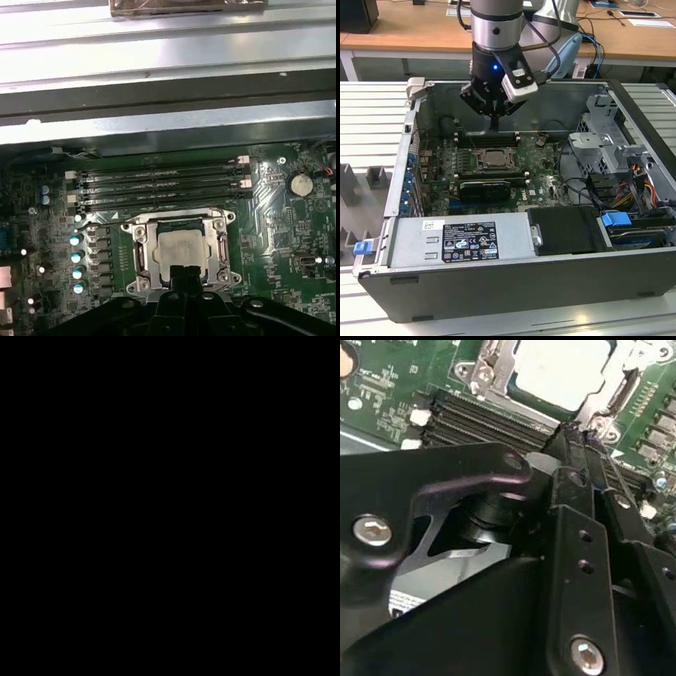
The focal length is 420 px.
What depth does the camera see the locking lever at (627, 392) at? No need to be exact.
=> 22 cm
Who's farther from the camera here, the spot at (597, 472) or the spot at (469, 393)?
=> The spot at (469, 393)
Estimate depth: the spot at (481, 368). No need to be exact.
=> 22 cm
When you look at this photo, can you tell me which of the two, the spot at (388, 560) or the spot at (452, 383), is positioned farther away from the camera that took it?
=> The spot at (452, 383)
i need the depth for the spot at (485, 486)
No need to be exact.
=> 10 cm
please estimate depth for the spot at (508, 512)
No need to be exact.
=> 11 cm
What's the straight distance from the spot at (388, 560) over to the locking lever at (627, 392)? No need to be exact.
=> 19 cm
